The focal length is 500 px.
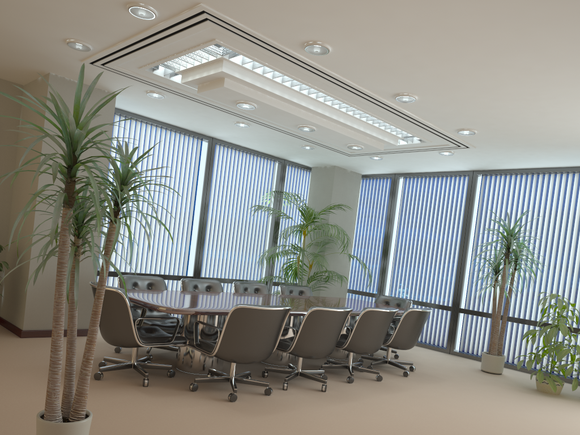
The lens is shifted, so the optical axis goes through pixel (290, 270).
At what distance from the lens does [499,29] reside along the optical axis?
3454 mm

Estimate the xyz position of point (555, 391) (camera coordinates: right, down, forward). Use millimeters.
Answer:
(3140, 1432, 5910)

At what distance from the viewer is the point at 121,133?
23.3 ft

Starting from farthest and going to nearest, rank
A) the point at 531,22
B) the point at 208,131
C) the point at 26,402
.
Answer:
the point at 208,131, the point at 26,402, the point at 531,22

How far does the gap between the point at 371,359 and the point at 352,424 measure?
2498 mm

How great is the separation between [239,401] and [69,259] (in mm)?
2445

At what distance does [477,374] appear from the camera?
6810 millimetres

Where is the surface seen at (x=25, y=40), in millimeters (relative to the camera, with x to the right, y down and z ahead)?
(-2520, -2190, 4754)

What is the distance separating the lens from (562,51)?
367 centimetres

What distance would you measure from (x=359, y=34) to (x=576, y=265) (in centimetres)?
515

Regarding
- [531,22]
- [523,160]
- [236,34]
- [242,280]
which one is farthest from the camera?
[242,280]

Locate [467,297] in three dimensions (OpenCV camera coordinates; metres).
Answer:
(2.92, 0.44, 8.23)

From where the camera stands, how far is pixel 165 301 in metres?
4.62

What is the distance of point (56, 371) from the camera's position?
7.73 ft

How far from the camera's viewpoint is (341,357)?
22.0 feet

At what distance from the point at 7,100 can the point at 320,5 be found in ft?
15.3

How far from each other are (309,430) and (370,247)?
6.29m

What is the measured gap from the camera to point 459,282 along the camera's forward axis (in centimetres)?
822

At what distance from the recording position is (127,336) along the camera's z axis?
4375mm

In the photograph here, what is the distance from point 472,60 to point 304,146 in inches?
157

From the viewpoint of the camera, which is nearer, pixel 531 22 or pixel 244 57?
pixel 531 22

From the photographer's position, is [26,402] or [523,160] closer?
[26,402]

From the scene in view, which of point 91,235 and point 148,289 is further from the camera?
point 148,289
